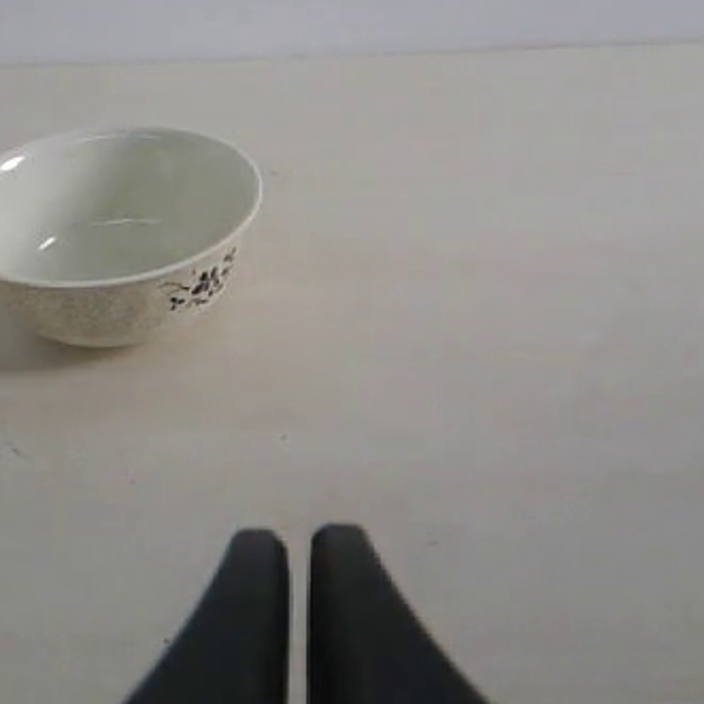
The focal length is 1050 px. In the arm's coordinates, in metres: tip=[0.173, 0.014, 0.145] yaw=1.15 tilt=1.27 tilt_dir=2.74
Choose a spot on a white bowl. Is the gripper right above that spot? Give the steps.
White bowl: pixel (105, 232)
Where the gripper would land: below the picture
Error right in the picture ≈ -0.094 m
Error up in the picture ≈ 0.323 m
Picture right, in the arm's axes = (cos(yaw), sin(yaw)) = (cos(1.15), sin(1.15)) = (0.408, 0.913)
Picture up, in the arm's axes = (-sin(yaw), cos(yaw)) = (-0.913, 0.408)
Move = error right * picture right + error up * picture up = -0.094 * (0.408, 0.913) + 0.323 * (-0.913, 0.408) = (-0.333, 0.046) m
New position = tip + move = (0.173, 0.014) + (-0.333, 0.046) = (-0.160, 0.060) m
Distance to move = sqrt((-0.333)^2 + 0.046^2) = 0.336 m
Lined up (within 0.02 m)? 0.336 >= 0.02, so no
